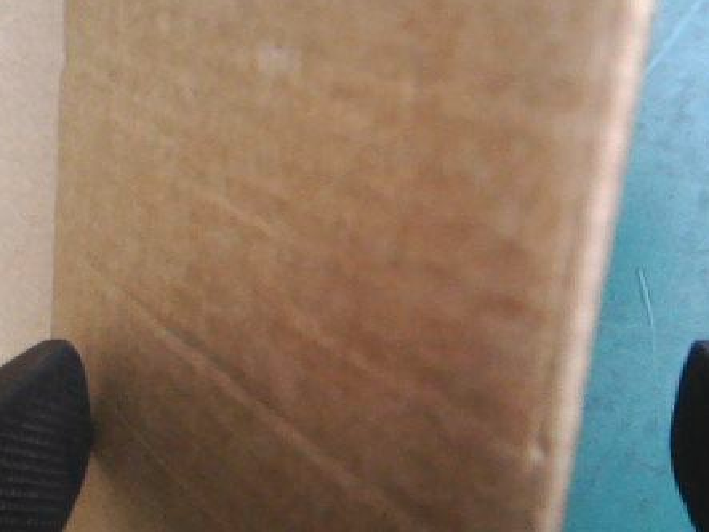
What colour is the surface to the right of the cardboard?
Blue-green

The spot at 87,479 or the spot at 340,244, farther from camera? Tell me briefly.
Looks like the spot at 87,479.

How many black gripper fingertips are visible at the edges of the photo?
Two black gripper fingertips are visible.

Report the depth value at the spot at 122,226. Give it in cm. Tell me briefly.
About 12.7 cm from the camera.

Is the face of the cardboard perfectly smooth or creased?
The face of the cardboard is creased.

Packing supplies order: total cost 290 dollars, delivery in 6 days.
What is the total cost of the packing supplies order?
The total cost is 290 dollars.

